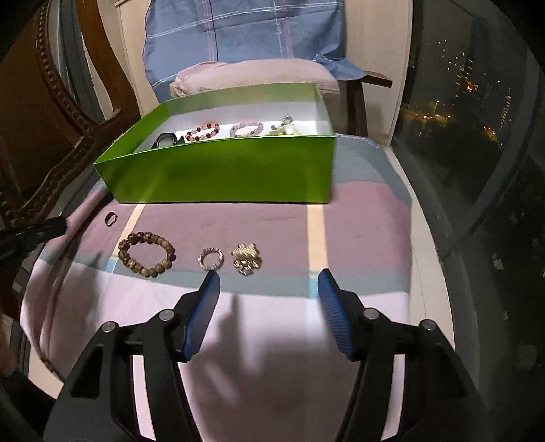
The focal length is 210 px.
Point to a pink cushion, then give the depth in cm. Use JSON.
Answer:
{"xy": [251, 74], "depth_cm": 33.3}

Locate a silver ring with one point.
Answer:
(210,258)

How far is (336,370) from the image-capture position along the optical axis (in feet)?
0.353

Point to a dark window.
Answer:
[477,101]

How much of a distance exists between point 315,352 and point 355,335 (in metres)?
0.072

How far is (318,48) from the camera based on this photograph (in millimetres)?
680

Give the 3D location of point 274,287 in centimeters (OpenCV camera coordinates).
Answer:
(0.4, 5.0, 15.3)

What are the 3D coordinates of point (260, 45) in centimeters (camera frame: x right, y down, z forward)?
(-3.9, -78.7, 69.2)

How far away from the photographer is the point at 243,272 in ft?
0.535

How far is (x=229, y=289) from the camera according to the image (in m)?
0.154

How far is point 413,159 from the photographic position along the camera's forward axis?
2.744ft

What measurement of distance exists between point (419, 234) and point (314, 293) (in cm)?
75.9

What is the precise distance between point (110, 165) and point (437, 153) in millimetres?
1032

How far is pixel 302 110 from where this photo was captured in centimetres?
31.0

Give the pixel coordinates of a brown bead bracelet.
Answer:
(147,258)

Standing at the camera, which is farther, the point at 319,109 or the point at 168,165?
the point at 319,109

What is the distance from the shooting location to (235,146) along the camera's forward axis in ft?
0.528

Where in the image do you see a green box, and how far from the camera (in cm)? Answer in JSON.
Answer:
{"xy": [221, 177], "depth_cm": 18.9}

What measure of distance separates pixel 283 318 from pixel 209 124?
34.4 centimetres

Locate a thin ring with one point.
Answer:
[110, 218]

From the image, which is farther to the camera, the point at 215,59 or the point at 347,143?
the point at 215,59

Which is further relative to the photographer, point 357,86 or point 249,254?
point 357,86

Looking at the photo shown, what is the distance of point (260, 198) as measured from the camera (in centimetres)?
20.4
